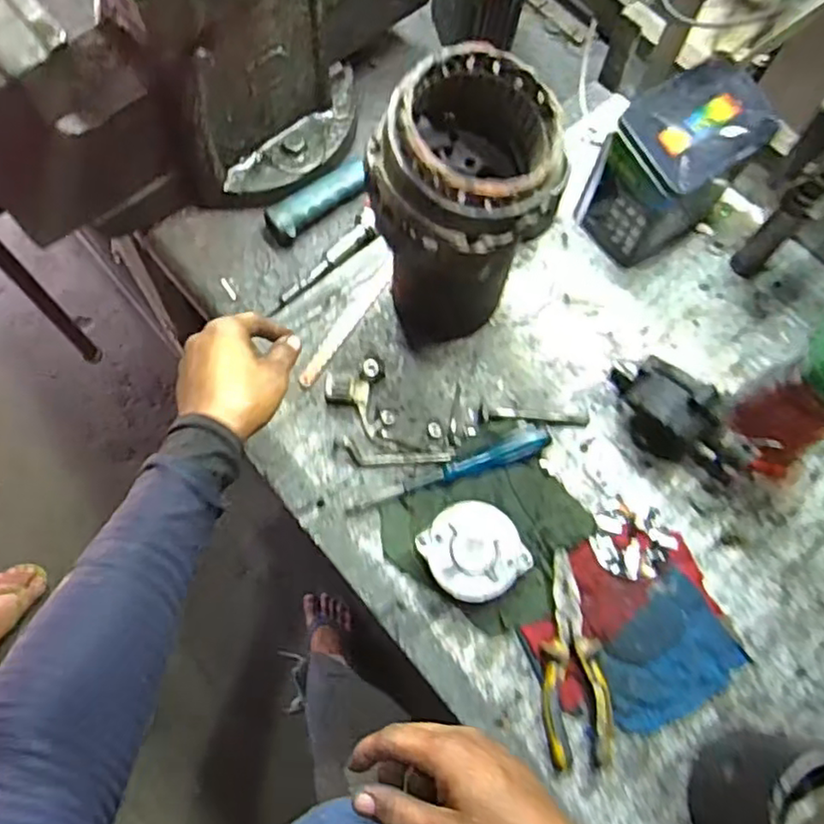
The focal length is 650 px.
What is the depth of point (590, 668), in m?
0.544
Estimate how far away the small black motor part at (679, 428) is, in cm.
58.1
